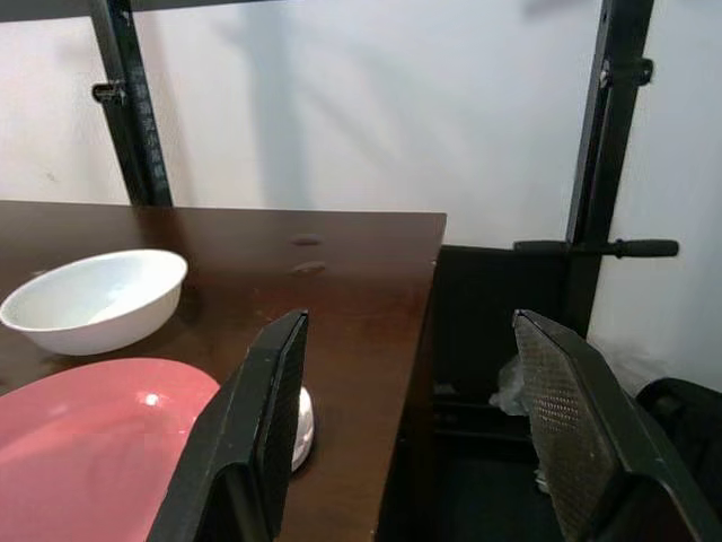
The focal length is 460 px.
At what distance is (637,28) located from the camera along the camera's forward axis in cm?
62.9

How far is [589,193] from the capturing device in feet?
2.413

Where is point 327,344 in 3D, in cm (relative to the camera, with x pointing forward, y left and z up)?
(39.2, 2.9, -7.0)

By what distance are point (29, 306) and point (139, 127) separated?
0.572 m

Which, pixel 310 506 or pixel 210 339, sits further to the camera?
pixel 210 339

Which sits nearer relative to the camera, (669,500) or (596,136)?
(669,500)

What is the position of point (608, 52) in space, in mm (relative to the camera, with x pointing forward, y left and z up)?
(645, -350, 297)

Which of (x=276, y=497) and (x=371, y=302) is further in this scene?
(x=371, y=302)

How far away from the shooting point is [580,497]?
0.074m

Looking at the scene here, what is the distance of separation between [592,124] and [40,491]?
2.517ft

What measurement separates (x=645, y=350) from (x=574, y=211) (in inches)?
15.94

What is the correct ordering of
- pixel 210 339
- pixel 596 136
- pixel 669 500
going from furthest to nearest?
pixel 596 136 > pixel 210 339 > pixel 669 500

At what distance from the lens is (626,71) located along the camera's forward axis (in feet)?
2.093

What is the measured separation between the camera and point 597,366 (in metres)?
0.081

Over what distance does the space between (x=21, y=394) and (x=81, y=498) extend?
0.120 meters

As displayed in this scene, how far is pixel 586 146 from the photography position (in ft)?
2.355

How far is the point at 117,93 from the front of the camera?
2.717ft

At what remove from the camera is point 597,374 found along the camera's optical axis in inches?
3.10

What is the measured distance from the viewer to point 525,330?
0.340 ft

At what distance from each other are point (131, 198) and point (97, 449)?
756 mm

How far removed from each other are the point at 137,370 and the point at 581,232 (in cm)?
69.6

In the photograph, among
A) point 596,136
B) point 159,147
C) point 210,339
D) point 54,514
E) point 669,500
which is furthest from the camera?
point 159,147

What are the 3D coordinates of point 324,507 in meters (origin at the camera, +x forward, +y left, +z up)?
(0.255, 0.021, -0.137)
